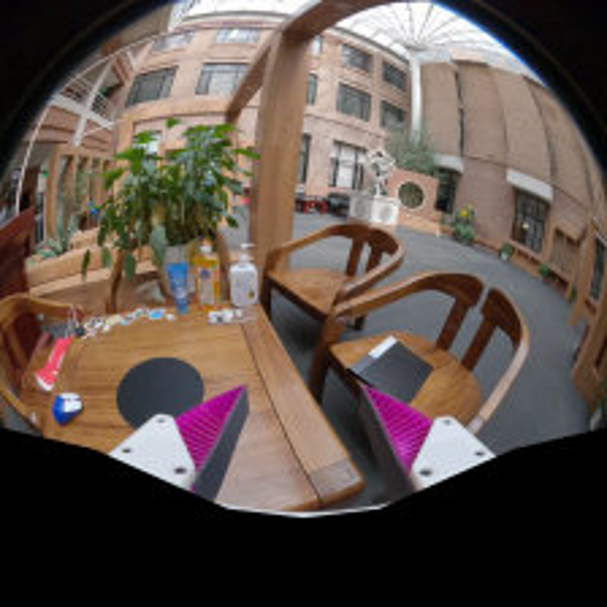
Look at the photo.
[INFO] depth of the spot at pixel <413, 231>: 635 cm
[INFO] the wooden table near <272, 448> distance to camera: 34 cm
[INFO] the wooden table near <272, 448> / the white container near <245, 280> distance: 49 cm
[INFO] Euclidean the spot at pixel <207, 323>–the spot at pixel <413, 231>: 707 cm
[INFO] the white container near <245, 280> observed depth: 70 cm
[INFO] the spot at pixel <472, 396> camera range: 67 cm
